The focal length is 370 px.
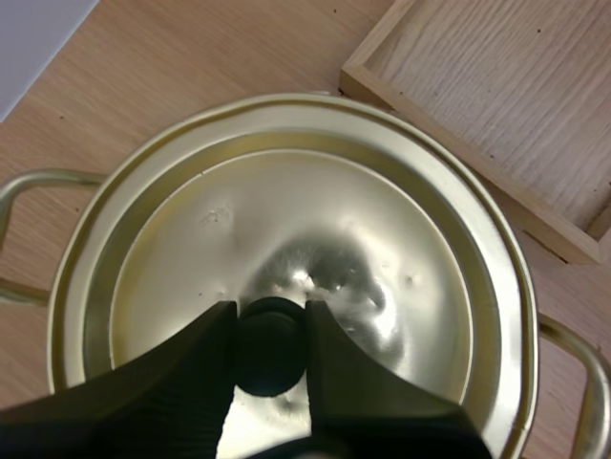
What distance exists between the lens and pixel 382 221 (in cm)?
13.6

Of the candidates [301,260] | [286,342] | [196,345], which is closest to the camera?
[196,345]

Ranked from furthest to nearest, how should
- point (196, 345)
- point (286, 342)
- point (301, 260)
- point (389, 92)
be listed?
point (389, 92), point (301, 260), point (286, 342), point (196, 345)

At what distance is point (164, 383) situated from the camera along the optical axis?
7.3 centimetres

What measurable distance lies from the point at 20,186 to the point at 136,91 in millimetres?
113

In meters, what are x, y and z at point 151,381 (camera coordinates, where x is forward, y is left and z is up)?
(0.072, 0.032, -0.030)

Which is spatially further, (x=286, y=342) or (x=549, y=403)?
(x=549, y=403)

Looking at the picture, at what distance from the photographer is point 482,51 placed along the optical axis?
0.660 ft

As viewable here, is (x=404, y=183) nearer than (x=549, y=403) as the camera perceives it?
Yes

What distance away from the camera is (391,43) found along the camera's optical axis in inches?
7.96

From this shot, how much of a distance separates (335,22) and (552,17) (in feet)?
0.389

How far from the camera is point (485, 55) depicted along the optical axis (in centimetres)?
20.1

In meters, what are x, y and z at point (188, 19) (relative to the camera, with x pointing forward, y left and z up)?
(0.219, 0.074, 0.124)

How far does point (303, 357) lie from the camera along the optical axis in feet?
0.370

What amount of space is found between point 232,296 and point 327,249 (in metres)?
0.040

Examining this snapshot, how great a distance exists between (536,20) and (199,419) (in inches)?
9.69

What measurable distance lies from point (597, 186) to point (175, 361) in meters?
0.220

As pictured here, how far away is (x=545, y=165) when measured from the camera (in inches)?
7.74

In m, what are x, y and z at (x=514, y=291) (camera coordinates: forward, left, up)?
(0.126, -0.069, -0.022)

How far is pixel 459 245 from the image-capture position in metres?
0.132

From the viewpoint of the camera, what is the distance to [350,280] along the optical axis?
137 mm

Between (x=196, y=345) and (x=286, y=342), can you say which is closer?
(x=196, y=345)

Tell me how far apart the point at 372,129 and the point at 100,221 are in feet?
0.346
